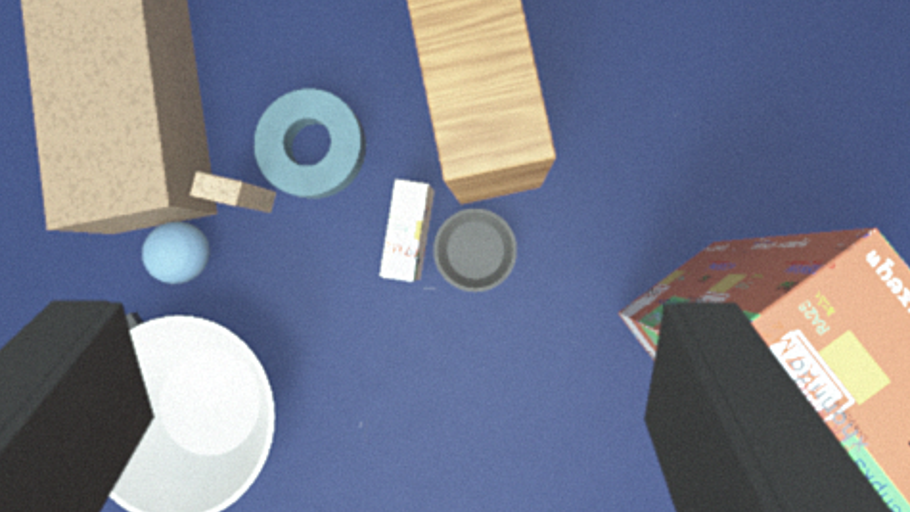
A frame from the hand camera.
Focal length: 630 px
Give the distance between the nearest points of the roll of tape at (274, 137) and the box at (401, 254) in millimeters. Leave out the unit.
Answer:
32
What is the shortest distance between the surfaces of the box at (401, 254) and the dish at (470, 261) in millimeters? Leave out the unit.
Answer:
6
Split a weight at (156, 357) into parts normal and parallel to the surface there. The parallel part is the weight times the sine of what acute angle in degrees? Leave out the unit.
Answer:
62
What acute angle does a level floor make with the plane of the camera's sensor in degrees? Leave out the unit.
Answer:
4
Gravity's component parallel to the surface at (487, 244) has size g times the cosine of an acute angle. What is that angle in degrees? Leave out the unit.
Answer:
90
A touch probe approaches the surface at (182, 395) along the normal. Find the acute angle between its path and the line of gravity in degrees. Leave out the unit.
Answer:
0
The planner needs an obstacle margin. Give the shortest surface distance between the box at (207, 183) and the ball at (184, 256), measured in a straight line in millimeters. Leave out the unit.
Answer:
23
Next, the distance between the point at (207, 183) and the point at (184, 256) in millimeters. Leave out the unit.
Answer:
55
